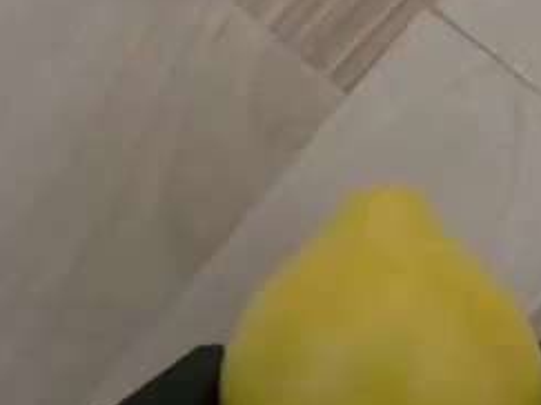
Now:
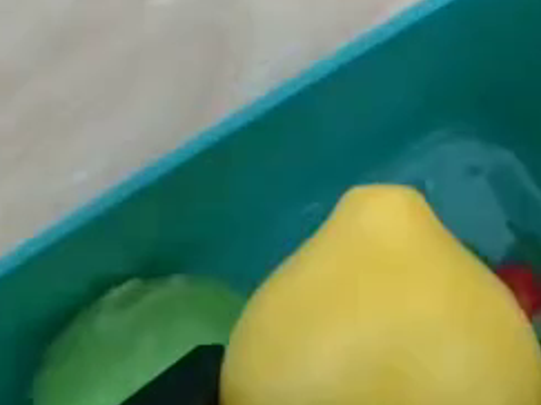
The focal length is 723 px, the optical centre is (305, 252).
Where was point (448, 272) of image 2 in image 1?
moved
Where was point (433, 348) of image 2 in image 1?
moved
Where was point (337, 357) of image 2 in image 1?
moved
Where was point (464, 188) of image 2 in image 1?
out of view
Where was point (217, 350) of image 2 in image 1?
on the gripper
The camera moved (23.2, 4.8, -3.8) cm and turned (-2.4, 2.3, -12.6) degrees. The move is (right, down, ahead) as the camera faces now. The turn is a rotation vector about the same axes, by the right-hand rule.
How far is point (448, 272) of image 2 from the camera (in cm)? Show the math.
In image 1: it moved, so can't triangulate
Depth by eye ~ 8.4 cm
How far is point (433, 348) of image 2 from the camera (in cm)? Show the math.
In image 1: it moved, so can't triangulate
Depth by eye ~ 7.8 cm
